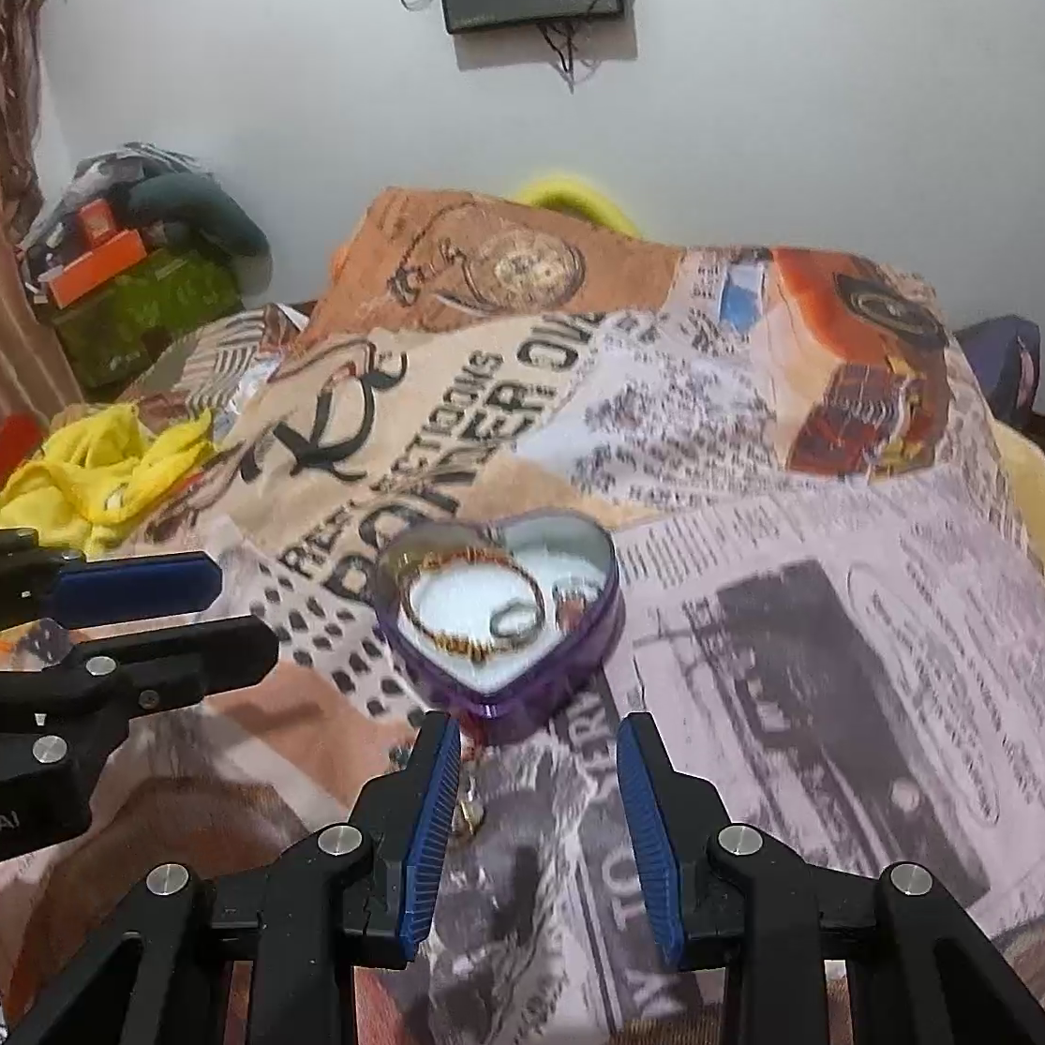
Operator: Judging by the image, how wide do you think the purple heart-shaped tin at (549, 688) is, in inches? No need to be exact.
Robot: That'd be about 4 inches.
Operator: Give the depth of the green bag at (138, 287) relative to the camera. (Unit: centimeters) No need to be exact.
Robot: About 111 centimeters.
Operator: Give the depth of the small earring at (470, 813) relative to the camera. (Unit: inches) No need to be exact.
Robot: I'd estimate 7 inches.
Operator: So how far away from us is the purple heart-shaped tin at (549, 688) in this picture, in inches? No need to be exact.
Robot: I'd estimate 8 inches.
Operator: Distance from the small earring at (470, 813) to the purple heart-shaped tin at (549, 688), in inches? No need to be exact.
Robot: Roughly 2 inches in a straight line.
